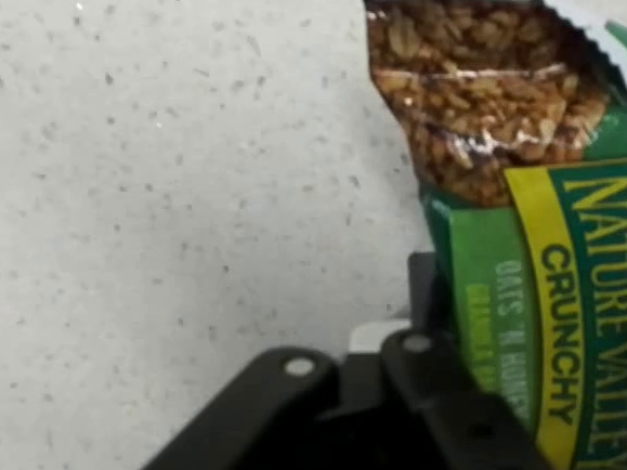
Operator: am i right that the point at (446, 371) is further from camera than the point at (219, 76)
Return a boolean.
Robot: False
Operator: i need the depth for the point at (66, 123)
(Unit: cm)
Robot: Approx. 23.6 centimetres.
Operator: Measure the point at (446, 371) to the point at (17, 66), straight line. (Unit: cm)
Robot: Approx. 17.0 centimetres.
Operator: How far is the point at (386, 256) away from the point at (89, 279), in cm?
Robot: Approx. 9.2 centimetres.
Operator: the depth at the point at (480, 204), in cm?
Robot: Approx. 14.0 centimetres.
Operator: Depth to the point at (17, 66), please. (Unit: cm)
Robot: Approx. 23.4 centimetres.
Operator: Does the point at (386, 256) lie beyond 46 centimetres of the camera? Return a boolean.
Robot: False
